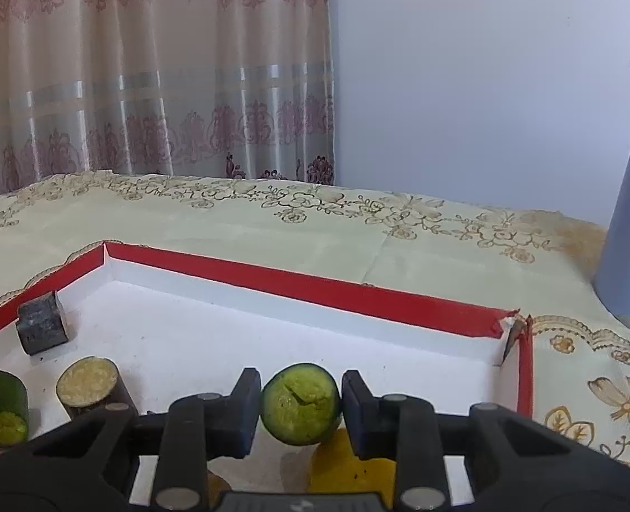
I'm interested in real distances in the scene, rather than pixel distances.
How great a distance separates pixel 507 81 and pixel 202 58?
29.36 inches

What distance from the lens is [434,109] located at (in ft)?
3.37

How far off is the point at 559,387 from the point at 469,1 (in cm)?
97.0

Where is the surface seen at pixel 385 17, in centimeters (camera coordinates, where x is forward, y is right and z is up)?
(101.7, 20.0, 66.2)

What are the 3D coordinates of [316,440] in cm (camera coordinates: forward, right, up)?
(12.9, 0.1, -6.1)

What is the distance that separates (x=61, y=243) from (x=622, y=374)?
21.15 inches

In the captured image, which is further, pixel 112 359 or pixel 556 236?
pixel 556 236

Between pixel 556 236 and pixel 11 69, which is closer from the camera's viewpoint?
pixel 556 236

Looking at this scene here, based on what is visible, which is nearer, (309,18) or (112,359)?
(112,359)

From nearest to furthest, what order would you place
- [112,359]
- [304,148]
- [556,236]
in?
[112,359] < [556,236] < [304,148]

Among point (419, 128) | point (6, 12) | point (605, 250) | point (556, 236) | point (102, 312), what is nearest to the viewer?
point (102, 312)

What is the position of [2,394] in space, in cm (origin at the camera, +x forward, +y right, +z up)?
(16.4, -16.2, -7.0)

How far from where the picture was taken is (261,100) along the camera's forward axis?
1143 mm

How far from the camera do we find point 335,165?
1.34m

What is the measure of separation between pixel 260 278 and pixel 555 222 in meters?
0.38

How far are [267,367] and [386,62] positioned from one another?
1059 mm

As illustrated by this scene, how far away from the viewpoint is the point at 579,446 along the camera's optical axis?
0.06 meters

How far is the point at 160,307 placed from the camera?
0.29 metres

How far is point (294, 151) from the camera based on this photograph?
124.6 centimetres

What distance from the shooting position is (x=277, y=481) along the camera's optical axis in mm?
166

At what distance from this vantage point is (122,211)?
488 millimetres

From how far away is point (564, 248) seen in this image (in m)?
0.38

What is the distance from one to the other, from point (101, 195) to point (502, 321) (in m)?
0.55
